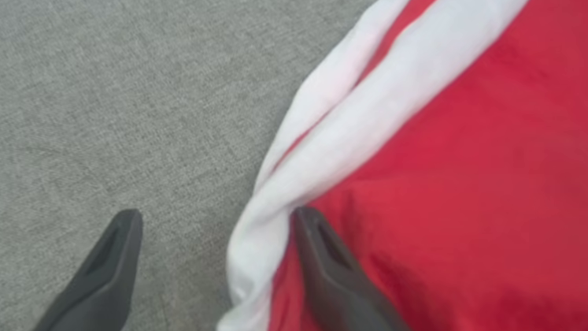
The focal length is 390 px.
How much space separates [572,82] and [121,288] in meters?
0.151

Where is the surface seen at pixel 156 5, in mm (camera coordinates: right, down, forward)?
(-58, -68, 157)

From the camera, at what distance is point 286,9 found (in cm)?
16.3

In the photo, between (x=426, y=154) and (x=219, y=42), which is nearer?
(x=426, y=154)

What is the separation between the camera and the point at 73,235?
0.361 ft

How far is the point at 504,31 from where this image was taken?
147mm

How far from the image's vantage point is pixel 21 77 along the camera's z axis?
132 millimetres

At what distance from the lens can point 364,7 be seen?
168 mm

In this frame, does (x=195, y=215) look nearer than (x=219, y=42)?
Yes

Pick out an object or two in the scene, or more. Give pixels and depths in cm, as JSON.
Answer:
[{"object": "red cloth", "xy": [549, 165], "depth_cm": 12.1}]

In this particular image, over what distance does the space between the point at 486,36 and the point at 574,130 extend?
0.038 m

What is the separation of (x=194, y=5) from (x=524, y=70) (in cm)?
12.4

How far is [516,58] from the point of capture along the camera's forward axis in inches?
5.63

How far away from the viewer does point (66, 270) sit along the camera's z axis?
105 mm

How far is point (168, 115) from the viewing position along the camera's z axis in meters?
0.133

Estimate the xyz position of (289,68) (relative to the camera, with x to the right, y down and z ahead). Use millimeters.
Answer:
(-2, -37, 149)
